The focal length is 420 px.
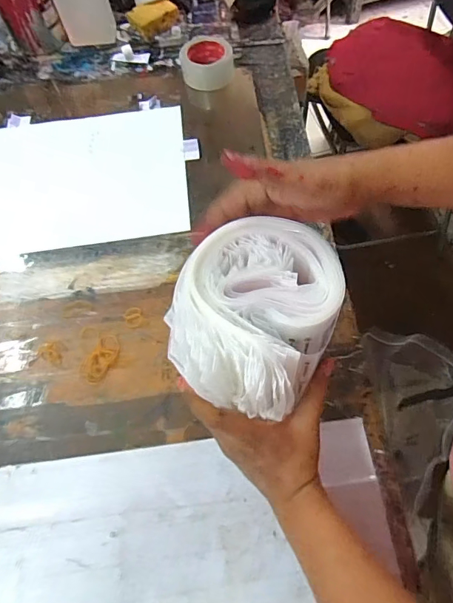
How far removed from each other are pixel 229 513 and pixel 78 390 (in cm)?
24.9

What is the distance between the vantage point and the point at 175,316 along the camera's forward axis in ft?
1.13

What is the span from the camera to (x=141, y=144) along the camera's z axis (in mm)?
786

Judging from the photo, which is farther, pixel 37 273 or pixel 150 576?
pixel 37 273

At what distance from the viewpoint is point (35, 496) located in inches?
21.21

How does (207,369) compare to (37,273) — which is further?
(37,273)

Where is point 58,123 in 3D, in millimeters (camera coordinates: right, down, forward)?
(-320, -347, 807)

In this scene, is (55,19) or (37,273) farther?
(55,19)

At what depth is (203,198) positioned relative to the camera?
2.351ft

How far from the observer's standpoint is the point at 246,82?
84.7 cm

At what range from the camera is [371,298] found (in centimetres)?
149.6

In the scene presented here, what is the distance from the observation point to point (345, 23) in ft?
7.14

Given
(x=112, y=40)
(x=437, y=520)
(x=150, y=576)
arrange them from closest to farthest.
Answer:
(x=150, y=576)
(x=437, y=520)
(x=112, y=40)

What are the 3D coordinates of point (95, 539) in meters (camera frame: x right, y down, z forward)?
(-0.141, 0.257, 0.508)

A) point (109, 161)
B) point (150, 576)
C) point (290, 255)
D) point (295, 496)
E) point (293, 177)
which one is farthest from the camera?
point (109, 161)

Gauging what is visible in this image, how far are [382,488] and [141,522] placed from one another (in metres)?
0.27

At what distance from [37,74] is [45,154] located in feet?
0.81

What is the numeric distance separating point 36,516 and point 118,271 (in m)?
0.33

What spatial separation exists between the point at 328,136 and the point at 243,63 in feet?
1.12

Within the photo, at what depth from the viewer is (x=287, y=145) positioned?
735mm

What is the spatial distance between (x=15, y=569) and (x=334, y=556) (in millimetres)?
349

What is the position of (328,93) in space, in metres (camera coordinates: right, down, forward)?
(0.273, -0.559, 1.062)

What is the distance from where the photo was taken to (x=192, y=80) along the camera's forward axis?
83.3 cm
